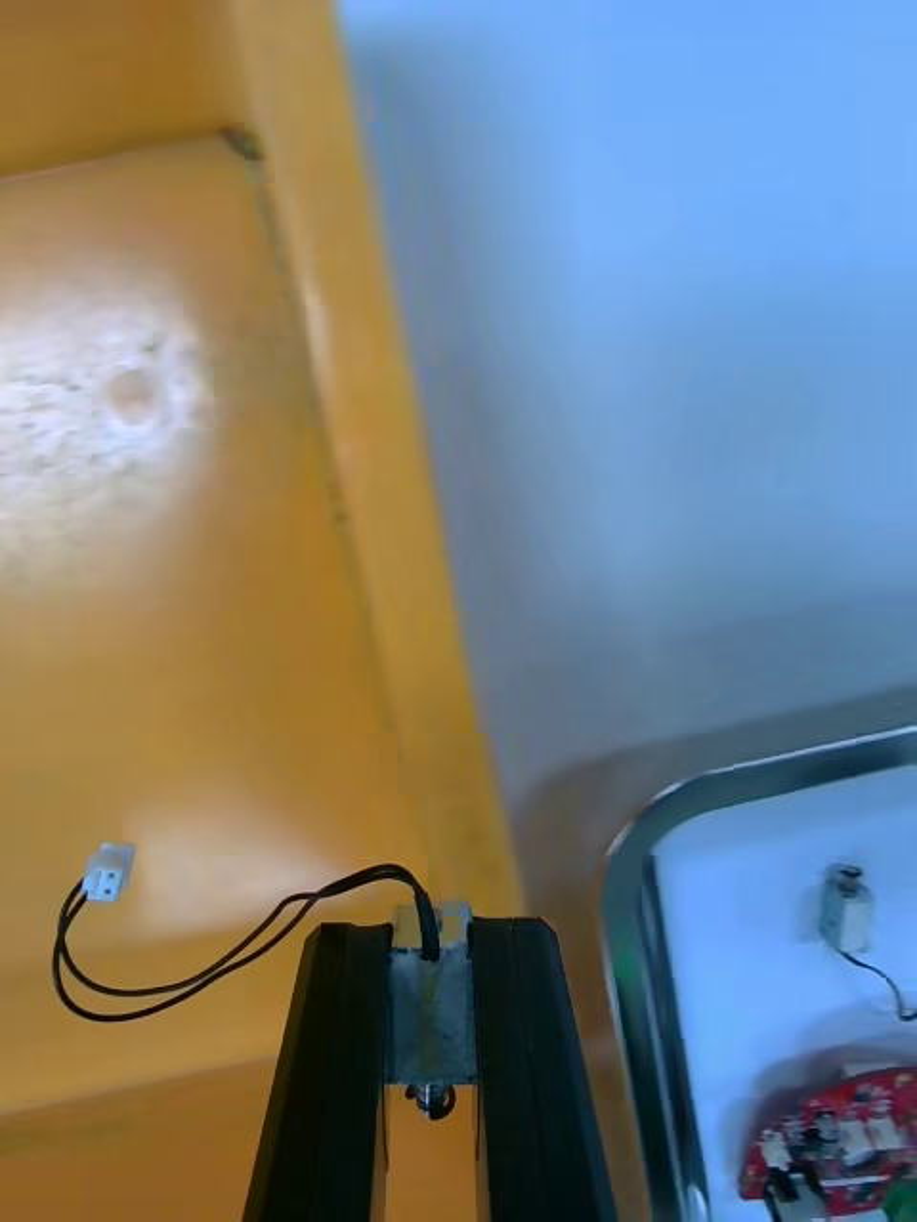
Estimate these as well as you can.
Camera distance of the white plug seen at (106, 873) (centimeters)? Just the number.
22.5
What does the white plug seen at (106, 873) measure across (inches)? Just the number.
0.5
